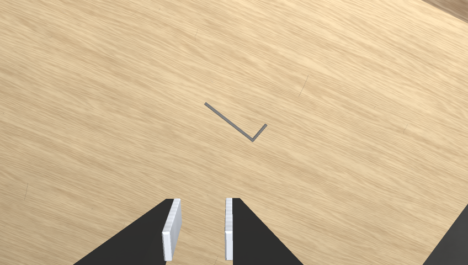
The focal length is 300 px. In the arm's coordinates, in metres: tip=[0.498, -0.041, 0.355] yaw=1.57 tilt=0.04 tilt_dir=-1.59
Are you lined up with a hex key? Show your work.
Hex key: at (235, 126)
Where the gripper would land: (231, 88)
Gap right in the picture ≈ 0.005 m
Gap up in the picture ≈ -0.050 m
Picture right, in the arm's axes = (cos(yaw), sin(yaw)) = (cos(1.57), sin(1.57)) = (0.001, 1.000)
Picture up, in the arm's axes = (-sin(yaw), cos(yaw)) = (-1.000, 0.001)
Move = gap right × picture right + gap up × picture up = 0.005 × (0.001, 1.000) + (-0.050) × (-1.000, 0.001) = (0.050, 0.005) m
Goal = tip + move = (0.498, -0.041) + (0.050, 0.005) = (0.548, -0.036) m
Distance to move = √(0.050² + 0.005²) = 0.050 m
Lined up (within 0.02 m)? 0.050 ≥ 0.02, so no
